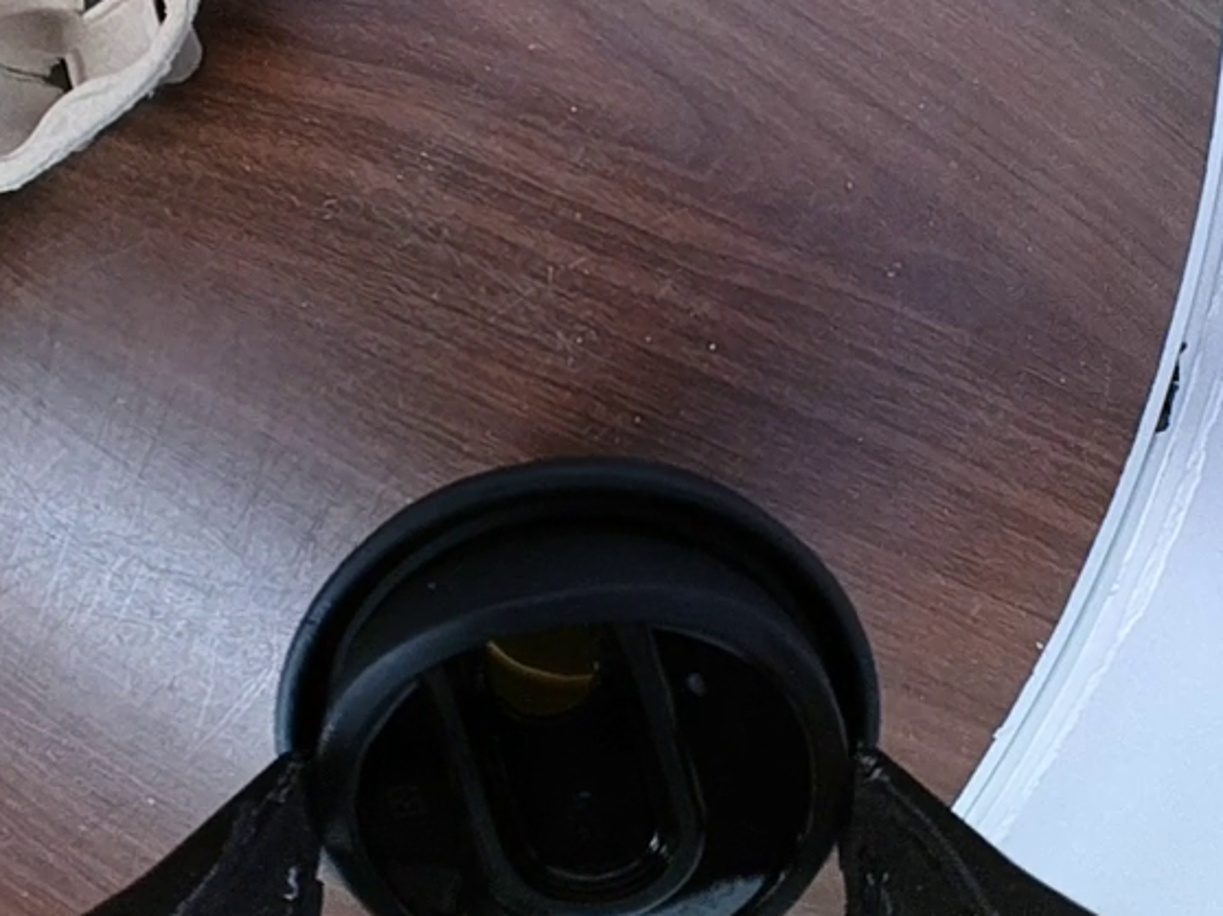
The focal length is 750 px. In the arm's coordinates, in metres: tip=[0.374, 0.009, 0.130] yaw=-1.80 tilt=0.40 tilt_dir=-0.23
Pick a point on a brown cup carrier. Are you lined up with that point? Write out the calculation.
Brown cup carrier: pixel (60, 25)
Spot straight below the gripper: (581, 793)
Offset right in the image ~ -0.183 m
Offset up in the image ~ 0.194 m
Image right, in the arm's axes = (cos(yaw), sin(yaw)) = (cos(-1.80), sin(-1.80)) = (-0.227, -0.974)
Image up, in the arm's axes = (-sin(yaw), cos(yaw)) = (0.974, -0.227)
Move = offset right * image right + offset up * image up = -0.183 * (-0.227, -0.974) + 0.194 * (0.974, -0.227) = (0.230, 0.134) m
Goal = tip + move = (0.374, 0.009) + (0.230, 0.134) = (0.604, 0.143) m
Length of the move = sqrt(0.230**2 + 0.134**2) = 0.266 m
Lined up (within 0.02 m)? 0.266 >= 0.02, so no
